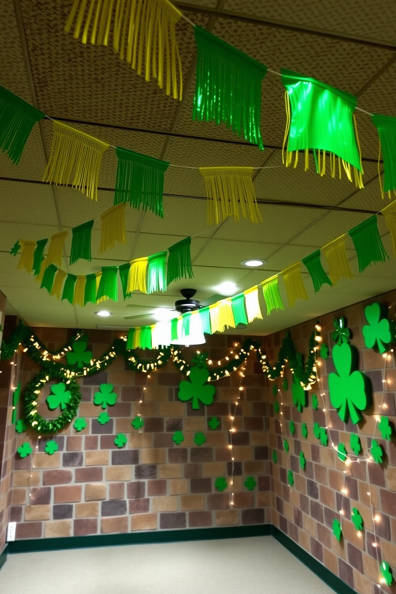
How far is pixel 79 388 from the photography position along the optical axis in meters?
4.38

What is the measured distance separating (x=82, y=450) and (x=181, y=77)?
4.25 meters

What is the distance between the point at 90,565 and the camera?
3.69 meters

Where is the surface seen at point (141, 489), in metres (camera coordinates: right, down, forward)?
(-0.56, 1.94, 4.32)

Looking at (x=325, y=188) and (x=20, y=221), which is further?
(x=20, y=221)

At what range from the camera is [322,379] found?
11.9 ft

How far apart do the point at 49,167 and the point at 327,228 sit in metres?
1.28

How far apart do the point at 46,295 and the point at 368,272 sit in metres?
2.10

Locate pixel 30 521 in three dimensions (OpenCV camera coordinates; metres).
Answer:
(-1.57, 2.10, 4.03)

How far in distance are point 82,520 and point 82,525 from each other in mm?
43

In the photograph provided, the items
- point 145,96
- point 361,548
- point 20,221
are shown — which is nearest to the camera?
point 145,96

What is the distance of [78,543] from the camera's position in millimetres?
4078

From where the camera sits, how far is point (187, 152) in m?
1.26

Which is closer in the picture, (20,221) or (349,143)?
(349,143)

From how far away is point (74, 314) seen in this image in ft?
12.2

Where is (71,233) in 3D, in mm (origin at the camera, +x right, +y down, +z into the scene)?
(-549, -275, 1864)

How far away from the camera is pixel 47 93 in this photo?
3.31ft

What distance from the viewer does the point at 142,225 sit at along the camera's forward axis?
181 centimetres

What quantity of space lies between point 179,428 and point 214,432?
38 cm

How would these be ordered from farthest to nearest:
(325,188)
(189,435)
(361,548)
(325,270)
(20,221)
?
(189,435) → (361,548) → (325,270) → (20,221) → (325,188)

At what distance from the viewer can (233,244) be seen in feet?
6.66

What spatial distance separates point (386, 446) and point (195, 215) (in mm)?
2097

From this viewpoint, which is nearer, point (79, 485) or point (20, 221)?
point (20, 221)
